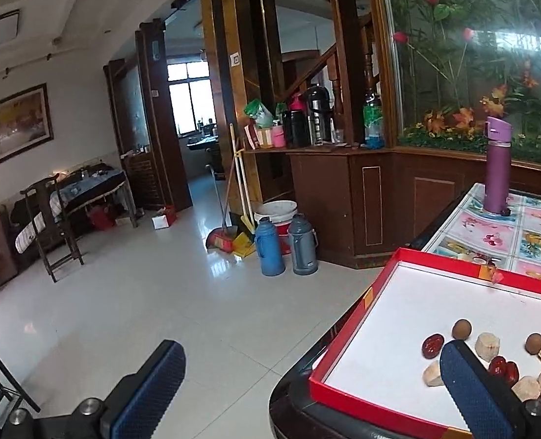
Where along the depth axis is the surface at [120, 205], counting from the camera, in m? Digits only. 3.77
Please tell me the depth of the surface at [440, 19] as seen from the camera. (Unit: m) Digits only. 1.11
How far back from the lens is the surface at [70, 259], in m? Digits only. 2.86
what is distance of the surface at [362, 434] to the camera
(Unit: m) Digits only. 0.19
What's the depth of the surface at [105, 236] in this frame, in m? Digits only. 3.31
Camera distance of the surface at [210, 67], in m? Digits only. 2.16
Find the depth of the surface at [86, 78]. (Unit: m) Digits only. 3.73
Measure the surface at [210, 67] to the surface at [362, 434], straight line. (Unit: m) Digits only. 2.48
